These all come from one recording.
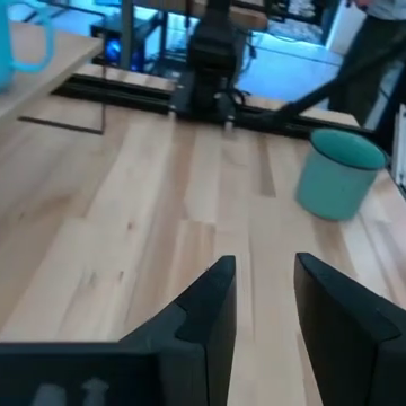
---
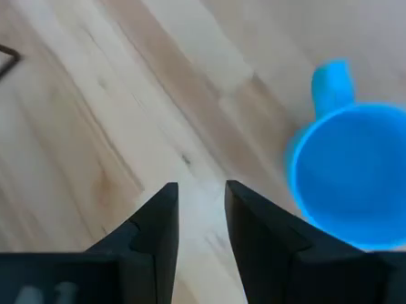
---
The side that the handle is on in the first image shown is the left.
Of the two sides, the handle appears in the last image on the right.
